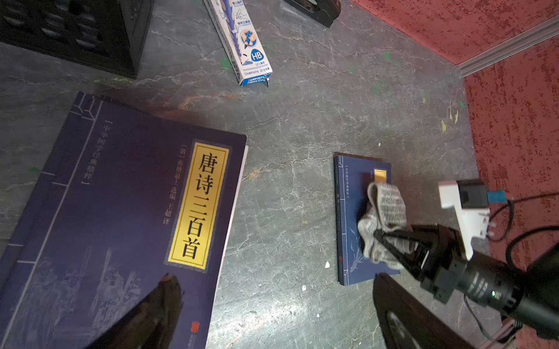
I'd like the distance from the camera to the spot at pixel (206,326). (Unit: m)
about 0.151 meters
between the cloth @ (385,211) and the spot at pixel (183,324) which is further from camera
the cloth @ (385,211)
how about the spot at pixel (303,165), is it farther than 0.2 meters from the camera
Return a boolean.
true
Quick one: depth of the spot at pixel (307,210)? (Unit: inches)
about 11.4 inches
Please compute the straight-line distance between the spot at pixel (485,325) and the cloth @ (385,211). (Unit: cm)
about 49.4 centimeters
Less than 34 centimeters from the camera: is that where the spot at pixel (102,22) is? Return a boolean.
true
